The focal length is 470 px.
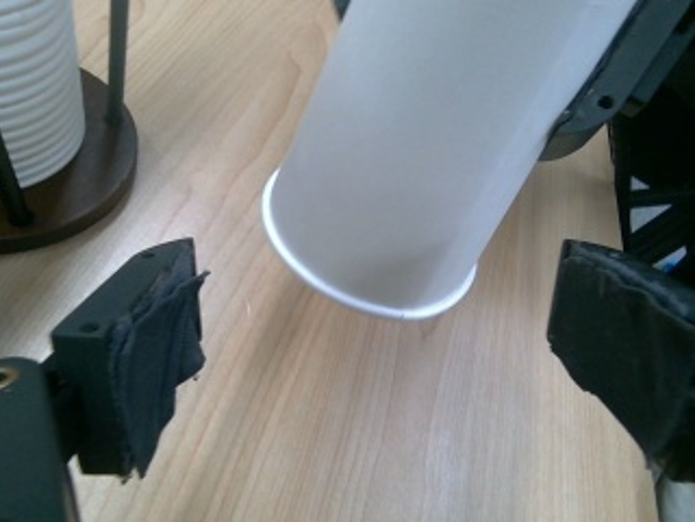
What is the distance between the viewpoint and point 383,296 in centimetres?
13.7

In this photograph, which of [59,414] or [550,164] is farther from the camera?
[550,164]

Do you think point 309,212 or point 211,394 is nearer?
point 309,212

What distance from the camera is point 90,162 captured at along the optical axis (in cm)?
19.5

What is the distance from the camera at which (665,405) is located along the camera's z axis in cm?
6.9

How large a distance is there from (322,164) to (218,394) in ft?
0.327

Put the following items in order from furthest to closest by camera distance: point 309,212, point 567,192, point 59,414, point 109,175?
point 567,192 > point 109,175 > point 309,212 > point 59,414

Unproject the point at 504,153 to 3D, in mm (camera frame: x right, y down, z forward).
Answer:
(37, -25, 113)

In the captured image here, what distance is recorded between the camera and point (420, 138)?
11.0cm

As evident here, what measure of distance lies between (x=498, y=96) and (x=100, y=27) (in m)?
0.248

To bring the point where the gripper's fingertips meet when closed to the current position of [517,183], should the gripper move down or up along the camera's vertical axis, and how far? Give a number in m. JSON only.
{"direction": "up", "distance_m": 0.022}

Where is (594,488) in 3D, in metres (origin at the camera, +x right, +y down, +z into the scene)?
(0.110, 0.101, 0.213)

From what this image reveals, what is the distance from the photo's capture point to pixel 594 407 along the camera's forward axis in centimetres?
23.8

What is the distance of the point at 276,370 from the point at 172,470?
0.170 feet

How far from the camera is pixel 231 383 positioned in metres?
0.178

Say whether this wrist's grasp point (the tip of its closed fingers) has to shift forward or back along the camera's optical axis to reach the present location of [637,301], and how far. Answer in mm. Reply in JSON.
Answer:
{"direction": "back", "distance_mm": 38}

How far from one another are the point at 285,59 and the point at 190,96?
7.8 centimetres

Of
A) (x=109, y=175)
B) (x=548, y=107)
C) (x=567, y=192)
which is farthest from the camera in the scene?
(x=567, y=192)

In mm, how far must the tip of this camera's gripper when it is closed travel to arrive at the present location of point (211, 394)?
96

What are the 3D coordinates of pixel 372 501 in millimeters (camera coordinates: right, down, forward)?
(9, 89, 175)

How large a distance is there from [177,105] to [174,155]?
1.42 inches

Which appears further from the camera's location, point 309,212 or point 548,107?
point 309,212

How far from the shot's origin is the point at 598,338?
8.0 cm

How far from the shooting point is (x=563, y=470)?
8.36 inches

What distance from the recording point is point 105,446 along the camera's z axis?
0.068 meters

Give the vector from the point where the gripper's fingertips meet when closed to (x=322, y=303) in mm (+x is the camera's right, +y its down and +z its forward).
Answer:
(-17, 17, 101)
